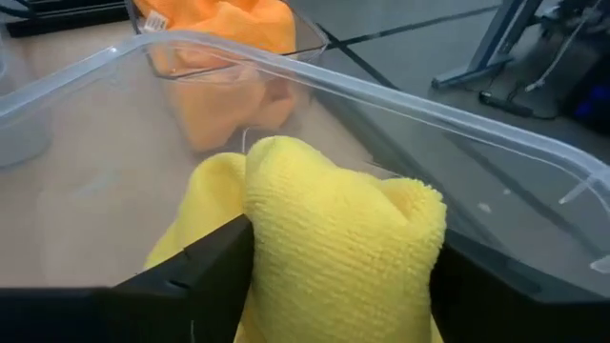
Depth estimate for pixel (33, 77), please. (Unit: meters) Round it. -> 0.37m.
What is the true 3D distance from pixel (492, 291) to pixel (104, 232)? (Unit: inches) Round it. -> 11in.
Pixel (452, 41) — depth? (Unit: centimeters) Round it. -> 235cm.
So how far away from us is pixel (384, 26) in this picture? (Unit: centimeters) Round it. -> 242cm.
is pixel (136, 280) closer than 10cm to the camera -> Yes.
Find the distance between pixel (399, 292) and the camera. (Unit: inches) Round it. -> 3in.
